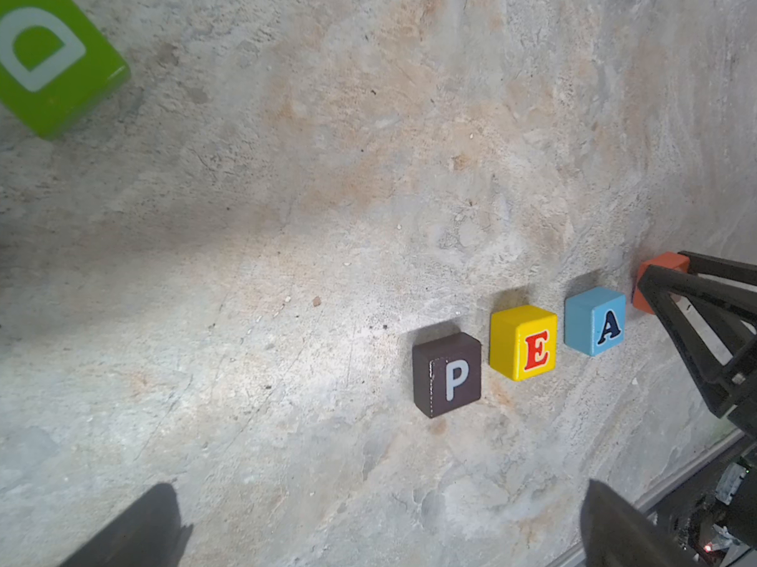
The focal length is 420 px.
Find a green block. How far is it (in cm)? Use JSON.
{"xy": [20, 35], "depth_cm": 10.3}
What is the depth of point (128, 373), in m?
0.141
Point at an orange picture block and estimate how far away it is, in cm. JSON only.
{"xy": [676, 262], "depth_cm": 26.8}
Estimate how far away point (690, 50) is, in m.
0.256
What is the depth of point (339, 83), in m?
0.157
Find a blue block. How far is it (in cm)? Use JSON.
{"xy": [593, 316], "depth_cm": 23.0}
